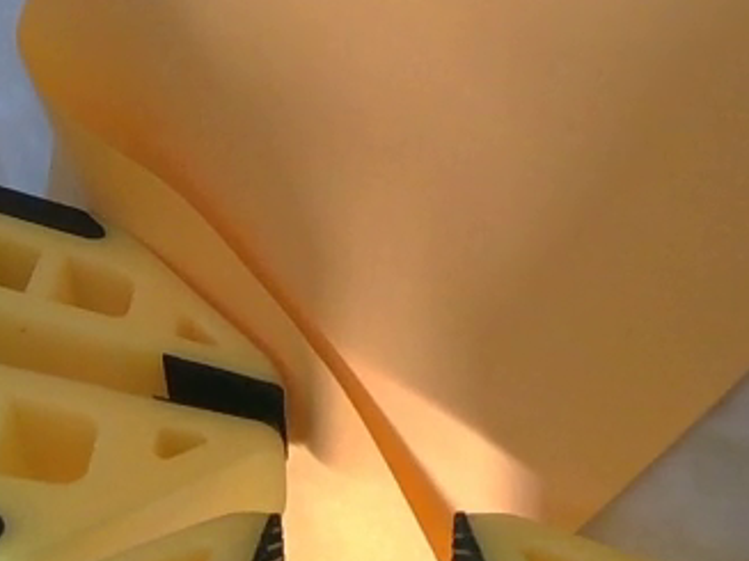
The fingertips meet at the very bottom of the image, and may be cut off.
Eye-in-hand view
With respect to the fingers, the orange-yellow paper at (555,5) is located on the right.
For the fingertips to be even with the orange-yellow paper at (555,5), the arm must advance 0.9 cm.
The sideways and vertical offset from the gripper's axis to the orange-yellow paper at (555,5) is 1.6 cm right and 5.5 cm up.
